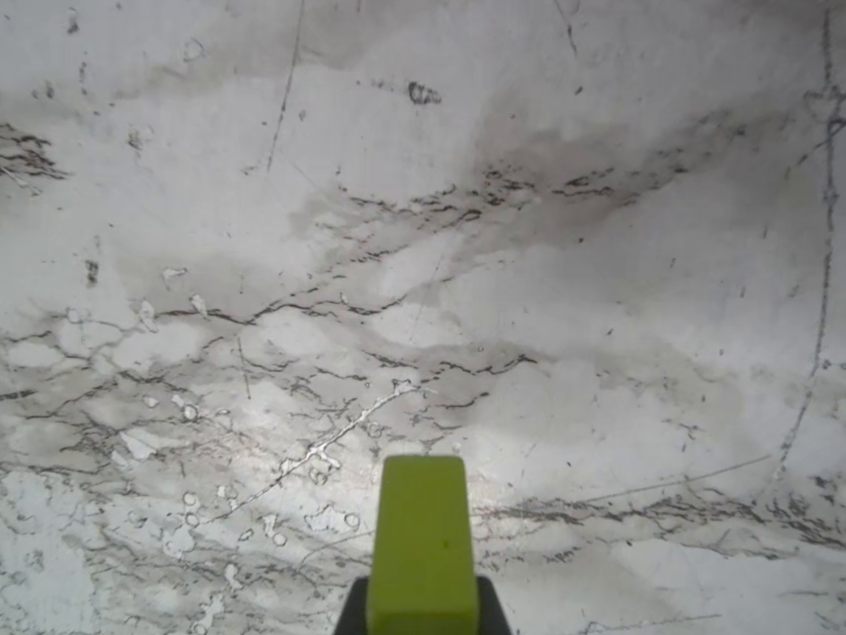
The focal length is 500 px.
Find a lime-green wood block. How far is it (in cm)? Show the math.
Position in the image: (422, 598)
Endpoints: (367, 620), (477, 620)
Span in pixels = 477 - 367 = 110 px
Real span: about 1.5 cm
Distance = focal length * real span / span in pixels = 500 * 1.5 / 110 = 6.8 cm
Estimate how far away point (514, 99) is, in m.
0.127
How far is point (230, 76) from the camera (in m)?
0.135
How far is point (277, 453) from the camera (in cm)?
16.5
